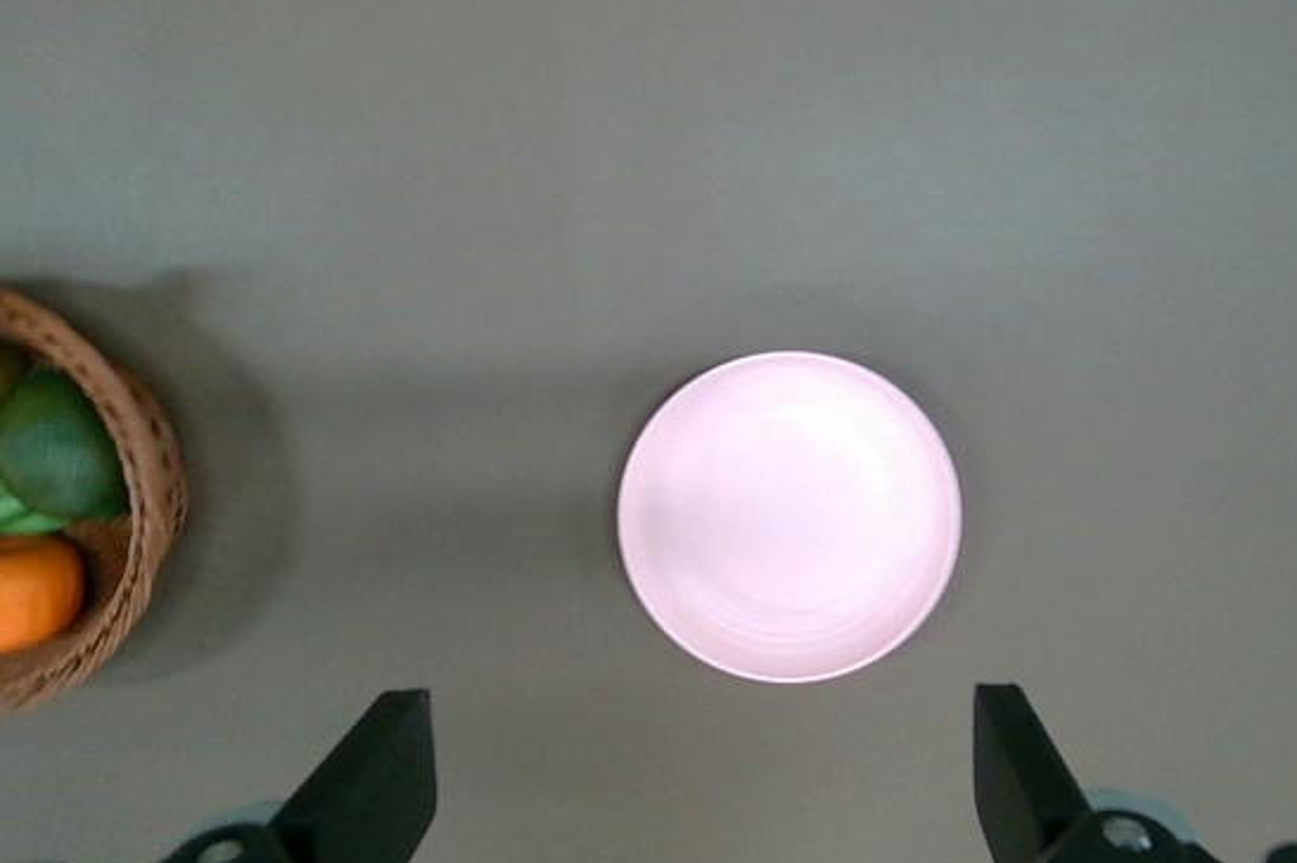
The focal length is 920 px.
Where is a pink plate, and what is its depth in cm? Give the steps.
Pixel: (788, 508)
Endpoints: (620, 516), (959, 516)
Apparent size = 959 - 620 = 339 px
Real size ≈ 19.6 cm
Distance from the camera = focal length * real size / apparent size = 920 * 19.6 / 339 = 53.2 cm
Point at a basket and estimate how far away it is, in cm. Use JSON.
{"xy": [124, 548], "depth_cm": 54.8}
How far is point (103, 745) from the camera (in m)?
0.579
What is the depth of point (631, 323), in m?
0.546
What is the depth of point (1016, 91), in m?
0.529
